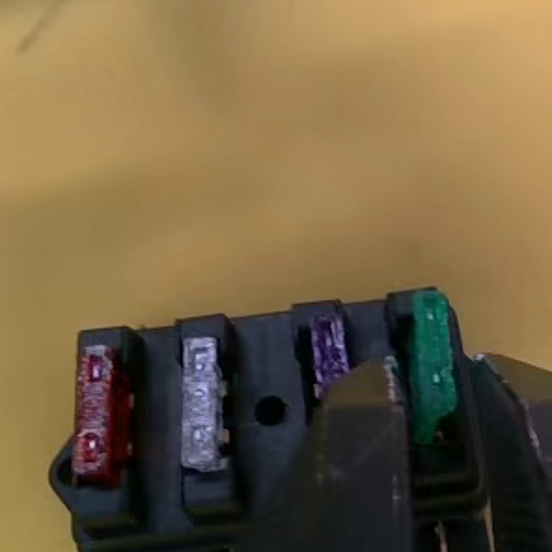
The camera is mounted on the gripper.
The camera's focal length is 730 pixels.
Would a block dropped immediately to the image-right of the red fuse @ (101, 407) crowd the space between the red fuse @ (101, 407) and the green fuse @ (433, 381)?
Yes.

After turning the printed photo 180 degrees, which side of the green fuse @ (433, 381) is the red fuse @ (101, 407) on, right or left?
Right.

